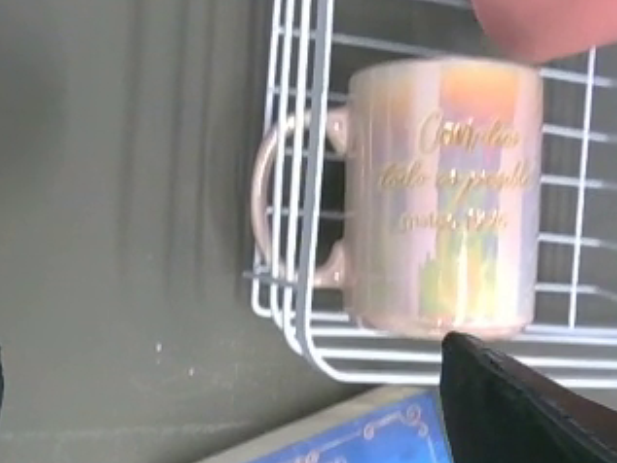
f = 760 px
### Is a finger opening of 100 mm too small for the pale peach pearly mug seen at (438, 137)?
no

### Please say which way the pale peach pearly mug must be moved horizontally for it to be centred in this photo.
left

